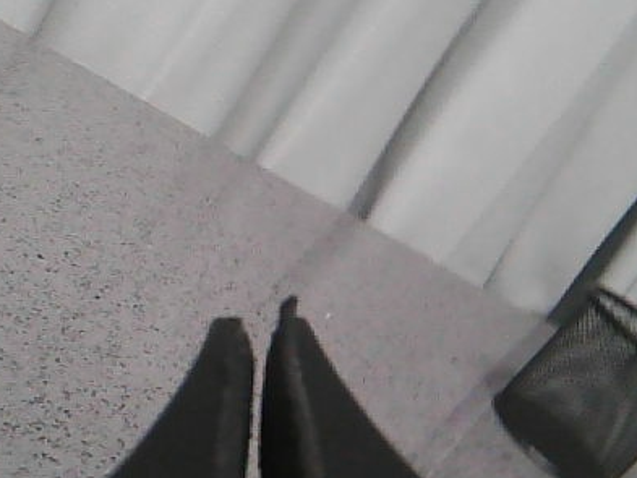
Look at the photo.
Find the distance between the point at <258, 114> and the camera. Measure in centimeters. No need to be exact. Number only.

64

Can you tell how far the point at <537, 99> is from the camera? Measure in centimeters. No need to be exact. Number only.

64

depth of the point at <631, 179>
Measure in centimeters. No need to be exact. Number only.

74

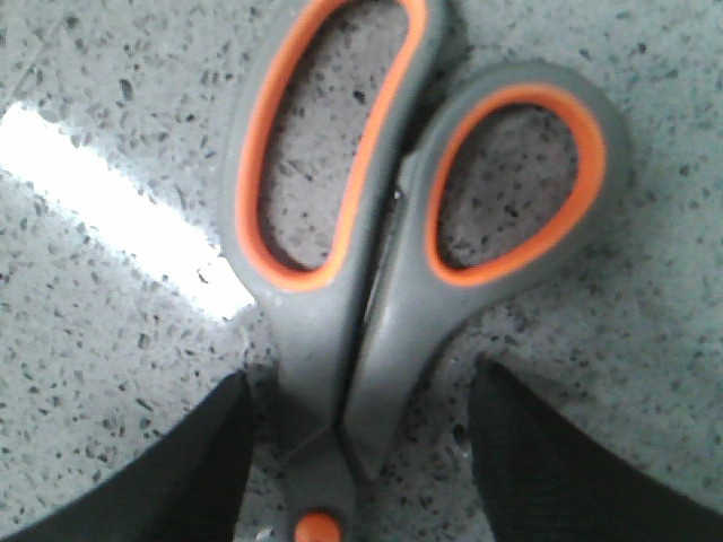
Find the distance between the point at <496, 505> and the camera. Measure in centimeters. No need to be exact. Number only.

10

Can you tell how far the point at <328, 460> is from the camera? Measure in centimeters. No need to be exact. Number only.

12

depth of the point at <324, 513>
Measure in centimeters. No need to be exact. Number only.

12

